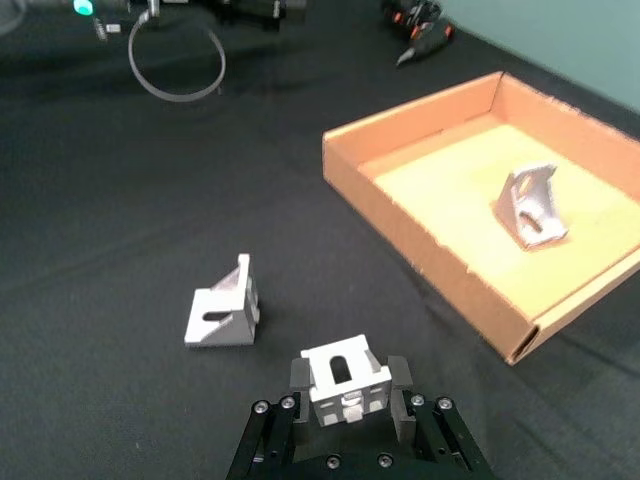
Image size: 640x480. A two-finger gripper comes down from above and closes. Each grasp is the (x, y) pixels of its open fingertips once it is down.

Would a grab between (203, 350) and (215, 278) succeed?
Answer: Yes

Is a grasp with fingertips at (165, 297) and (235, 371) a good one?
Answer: No

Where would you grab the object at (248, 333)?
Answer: [[207, 272], [266, 351]]

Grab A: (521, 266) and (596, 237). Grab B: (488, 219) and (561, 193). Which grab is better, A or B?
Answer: B

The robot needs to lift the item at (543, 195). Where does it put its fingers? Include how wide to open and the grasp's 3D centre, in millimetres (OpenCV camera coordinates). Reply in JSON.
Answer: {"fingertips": [[483, 222], [568, 193]], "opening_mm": 79, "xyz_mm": [152, -24, 285]}

